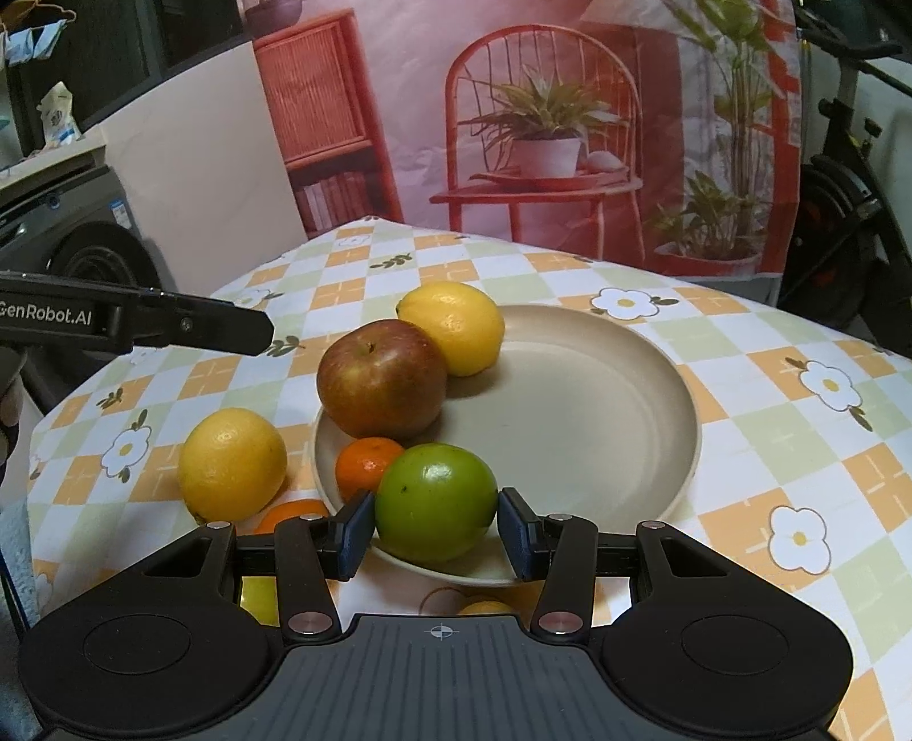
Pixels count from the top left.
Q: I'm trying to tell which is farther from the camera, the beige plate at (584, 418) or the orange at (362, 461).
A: The beige plate
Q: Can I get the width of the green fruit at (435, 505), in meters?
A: 0.039 m
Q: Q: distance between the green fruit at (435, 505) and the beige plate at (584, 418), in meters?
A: 0.123 m
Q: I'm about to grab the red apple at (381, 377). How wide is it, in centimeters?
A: 6.6 cm
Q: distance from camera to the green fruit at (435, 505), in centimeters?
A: 12.9 cm
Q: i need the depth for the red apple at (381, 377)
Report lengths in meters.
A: 0.194 m
